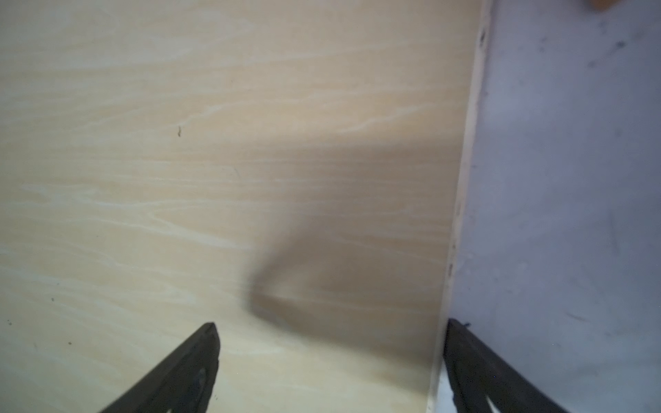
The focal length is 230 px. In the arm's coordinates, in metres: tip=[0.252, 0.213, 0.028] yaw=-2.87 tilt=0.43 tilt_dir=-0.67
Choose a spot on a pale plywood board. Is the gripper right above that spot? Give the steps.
Pale plywood board: at (269, 221)
Where the gripper would land: (335, 314)
Offset right in the image: about -0.030 m
Offset up in the image: about 0.040 m
Image right, in the arm's axes = (cos(yaw), sin(yaw)) = (cos(-2.87), sin(-2.87)) = (-0.963, -0.268)
Image up, in the arm's axes = (-sin(yaw), cos(yaw)) = (0.268, -0.963)
Move = offset right * image right + offset up * image up = -0.030 * (-0.963, -0.268) + 0.040 * (0.268, -0.963) = (0.040, -0.030) m
Goal = tip + move = (0.252, 0.213) + (0.040, -0.030) = (0.292, 0.183) m
Distance to move = sqrt(0.040^2 + (-0.030)^2) = 0.050 m
Lined up (within 0.02 m)? 0.050 >= 0.02, so no
